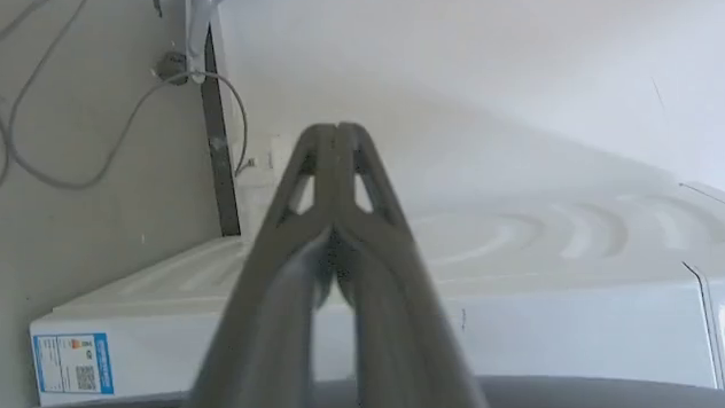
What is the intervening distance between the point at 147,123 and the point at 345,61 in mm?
395

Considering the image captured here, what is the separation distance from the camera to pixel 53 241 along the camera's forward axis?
0.774 metres

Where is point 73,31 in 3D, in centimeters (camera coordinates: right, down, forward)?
(-45.6, -26.9, 83.7)

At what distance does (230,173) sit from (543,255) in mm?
729

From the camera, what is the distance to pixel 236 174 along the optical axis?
3.879 feet

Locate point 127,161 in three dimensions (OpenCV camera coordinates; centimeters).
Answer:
(-39.6, -7.1, 93.6)

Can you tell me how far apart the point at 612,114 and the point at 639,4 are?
197 mm

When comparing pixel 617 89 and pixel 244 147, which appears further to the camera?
pixel 244 147

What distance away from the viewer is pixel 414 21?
104.6 centimetres

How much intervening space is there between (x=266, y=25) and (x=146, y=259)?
1.705 feet

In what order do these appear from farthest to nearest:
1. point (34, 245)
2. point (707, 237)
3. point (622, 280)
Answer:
point (34, 245) → point (707, 237) → point (622, 280)

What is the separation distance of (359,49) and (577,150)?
17.54 inches

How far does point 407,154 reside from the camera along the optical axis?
1086mm

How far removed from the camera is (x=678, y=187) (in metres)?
0.947

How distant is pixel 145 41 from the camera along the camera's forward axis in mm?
1008

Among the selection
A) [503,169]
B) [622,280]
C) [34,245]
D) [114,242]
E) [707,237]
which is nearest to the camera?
[622,280]

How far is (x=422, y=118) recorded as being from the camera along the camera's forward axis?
3.507 feet

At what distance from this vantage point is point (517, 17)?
0.996 meters

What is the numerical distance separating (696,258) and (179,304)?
0.552 m

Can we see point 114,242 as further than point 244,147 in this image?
No

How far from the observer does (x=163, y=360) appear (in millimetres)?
638

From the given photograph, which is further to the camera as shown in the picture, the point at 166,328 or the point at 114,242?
the point at 114,242

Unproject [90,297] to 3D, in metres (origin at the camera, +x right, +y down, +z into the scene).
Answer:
(-0.370, 0.127, 0.777)
